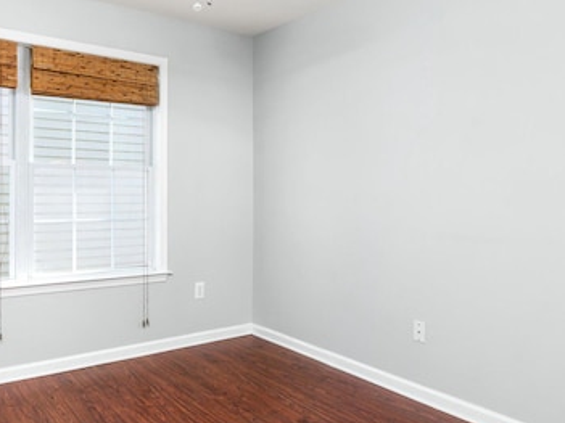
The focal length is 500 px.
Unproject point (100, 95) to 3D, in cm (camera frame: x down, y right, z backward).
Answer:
(-83, -130, -342)

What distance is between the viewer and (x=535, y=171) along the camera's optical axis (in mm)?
2727

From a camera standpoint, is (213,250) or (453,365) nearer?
(453,365)

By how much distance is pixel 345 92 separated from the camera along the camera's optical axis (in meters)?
3.63

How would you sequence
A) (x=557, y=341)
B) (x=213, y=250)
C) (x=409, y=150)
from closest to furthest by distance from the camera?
1. (x=557, y=341)
2. (x=409, y=150)
3. (x=213, y=250)

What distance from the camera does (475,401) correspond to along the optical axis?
2.98 metres

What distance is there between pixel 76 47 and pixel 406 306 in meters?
2.77

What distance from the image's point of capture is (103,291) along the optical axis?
3.51 m

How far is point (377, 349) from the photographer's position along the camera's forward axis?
11.3 ft

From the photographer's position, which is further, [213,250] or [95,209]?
[213,250]

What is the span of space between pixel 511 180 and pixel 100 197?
8.52ft

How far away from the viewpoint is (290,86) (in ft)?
13.3

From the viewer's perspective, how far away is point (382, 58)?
3.39 m

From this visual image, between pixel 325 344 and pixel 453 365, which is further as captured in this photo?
pixel 325 344

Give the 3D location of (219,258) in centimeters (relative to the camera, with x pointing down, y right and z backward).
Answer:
(38, -54, -421)

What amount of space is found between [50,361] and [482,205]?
2838 millimetres

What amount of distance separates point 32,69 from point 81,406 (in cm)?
213

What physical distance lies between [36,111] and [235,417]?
2.31 m

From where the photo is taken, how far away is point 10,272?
310 centimetres

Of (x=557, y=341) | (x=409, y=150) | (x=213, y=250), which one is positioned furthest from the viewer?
(x=213, y=250)

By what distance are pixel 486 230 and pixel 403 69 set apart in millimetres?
1098

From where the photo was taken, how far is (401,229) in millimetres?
3325

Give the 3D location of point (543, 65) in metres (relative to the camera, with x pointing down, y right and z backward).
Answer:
(-0.73, 1.25, -2.68)
